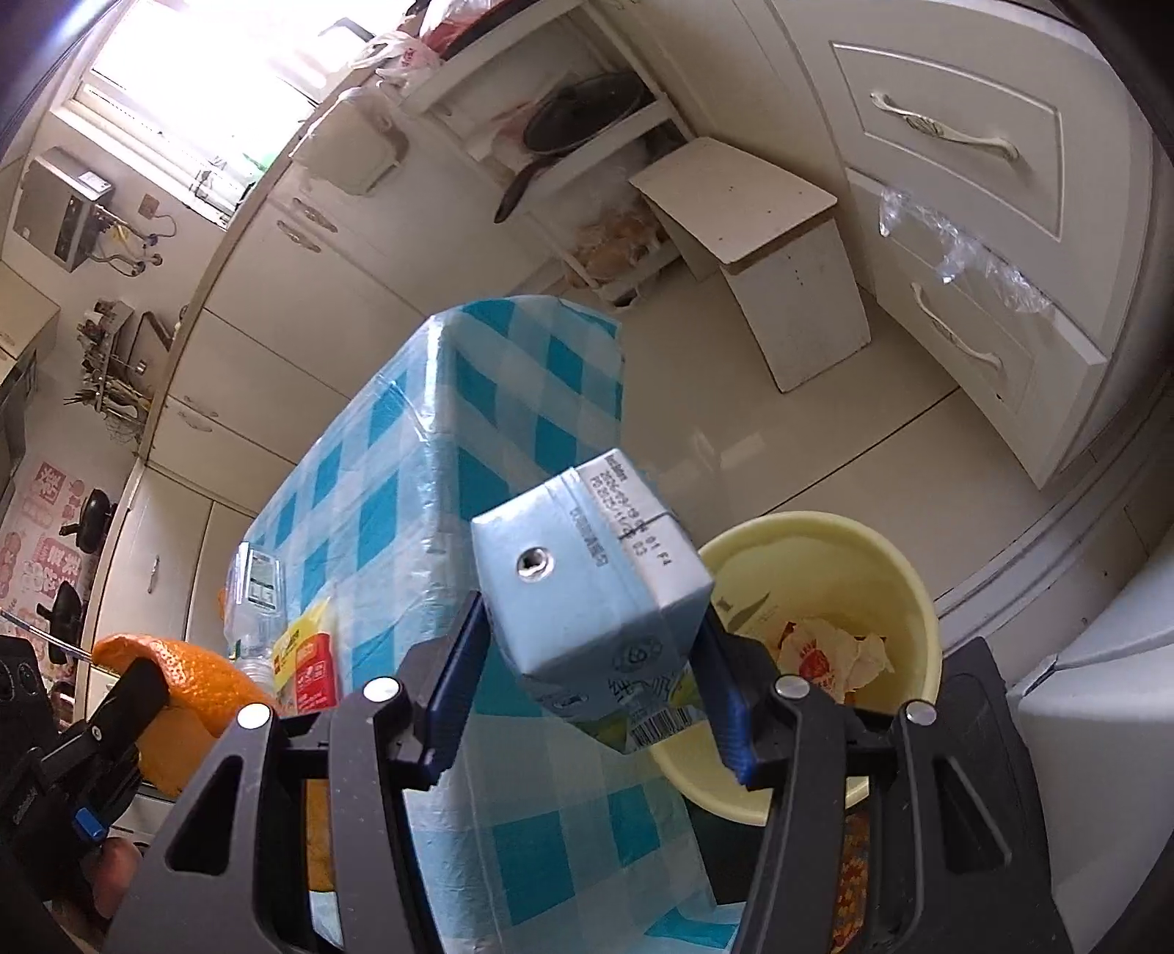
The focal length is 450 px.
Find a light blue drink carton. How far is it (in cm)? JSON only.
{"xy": [596, 591], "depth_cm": 8.6}
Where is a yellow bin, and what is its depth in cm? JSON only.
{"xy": [780, 568], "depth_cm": 35.2}
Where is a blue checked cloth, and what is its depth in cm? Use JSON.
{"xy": [552, 842], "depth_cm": 18.3}
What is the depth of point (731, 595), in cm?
37.2
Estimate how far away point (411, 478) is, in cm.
26.9
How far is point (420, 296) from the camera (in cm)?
99.3
